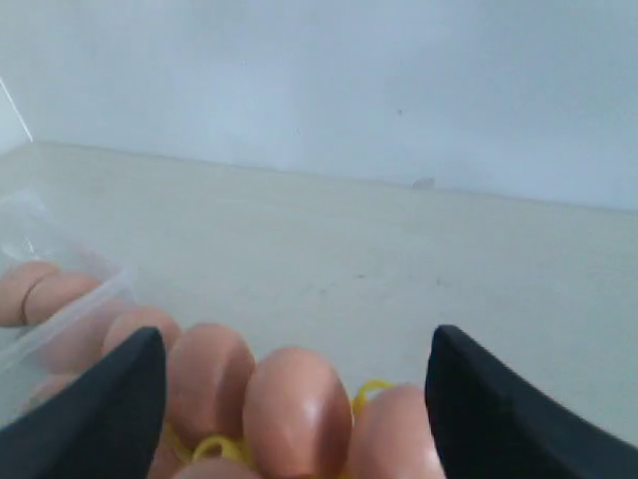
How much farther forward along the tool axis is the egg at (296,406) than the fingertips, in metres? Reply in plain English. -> The forward offset of the egg at (296,406) from the gripper's fingertips along the tool axis is 0.05 m.
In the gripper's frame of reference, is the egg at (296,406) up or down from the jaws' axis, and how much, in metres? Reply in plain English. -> The gripper's vertical error to the egg at (296,406), expressed in its own frame, is 0.05 m down.
